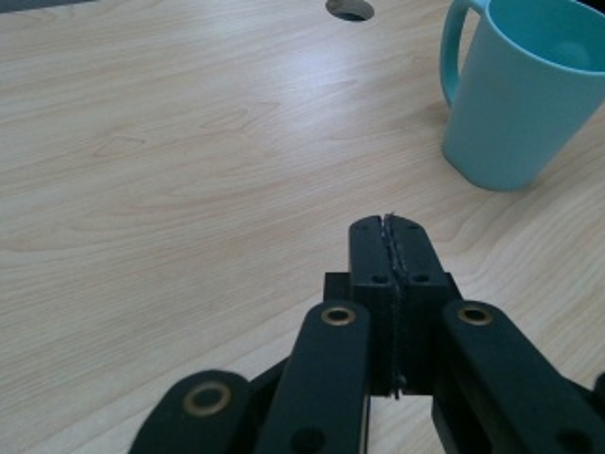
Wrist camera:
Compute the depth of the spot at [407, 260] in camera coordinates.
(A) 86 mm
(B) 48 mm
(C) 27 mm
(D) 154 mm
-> A
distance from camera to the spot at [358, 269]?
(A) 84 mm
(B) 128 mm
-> A
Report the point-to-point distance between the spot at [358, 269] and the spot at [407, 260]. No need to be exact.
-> 11 mm.
